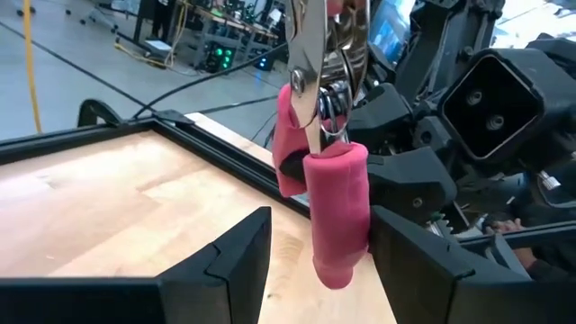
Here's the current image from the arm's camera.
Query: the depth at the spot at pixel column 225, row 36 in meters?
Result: 4.8 m.
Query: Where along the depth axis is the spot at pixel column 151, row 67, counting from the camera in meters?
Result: 3.7 m.
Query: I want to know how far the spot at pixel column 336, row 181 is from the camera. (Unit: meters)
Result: 0.1 m.
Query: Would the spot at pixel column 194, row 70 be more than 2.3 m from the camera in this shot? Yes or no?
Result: Yes.
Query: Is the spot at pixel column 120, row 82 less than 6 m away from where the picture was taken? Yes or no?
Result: Yes.
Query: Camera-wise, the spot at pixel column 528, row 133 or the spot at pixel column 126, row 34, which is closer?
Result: The spot at pixel column 528, row 133.
